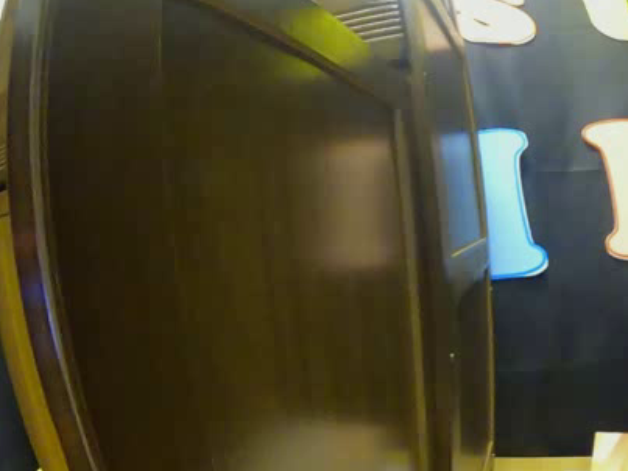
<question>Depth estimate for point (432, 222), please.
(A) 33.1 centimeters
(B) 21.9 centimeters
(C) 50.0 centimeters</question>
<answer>A</answer>
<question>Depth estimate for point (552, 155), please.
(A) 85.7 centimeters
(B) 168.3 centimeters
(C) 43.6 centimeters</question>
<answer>A</answer>
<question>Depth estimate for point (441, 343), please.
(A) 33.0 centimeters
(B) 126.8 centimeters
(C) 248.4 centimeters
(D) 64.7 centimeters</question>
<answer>A</answer>
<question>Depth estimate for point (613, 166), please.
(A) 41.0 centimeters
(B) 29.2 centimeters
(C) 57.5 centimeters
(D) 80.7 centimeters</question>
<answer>D</answer>
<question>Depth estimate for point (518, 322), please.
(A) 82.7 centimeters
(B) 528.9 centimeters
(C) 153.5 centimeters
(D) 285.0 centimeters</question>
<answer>A</answer>
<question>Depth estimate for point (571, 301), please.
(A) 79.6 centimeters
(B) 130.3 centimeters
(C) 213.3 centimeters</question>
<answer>A</answer>
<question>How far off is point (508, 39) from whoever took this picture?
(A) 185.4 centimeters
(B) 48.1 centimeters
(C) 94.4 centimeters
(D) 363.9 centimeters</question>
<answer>C</answer>
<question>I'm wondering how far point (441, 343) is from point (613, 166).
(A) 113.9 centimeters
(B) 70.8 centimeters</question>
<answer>B</answer>
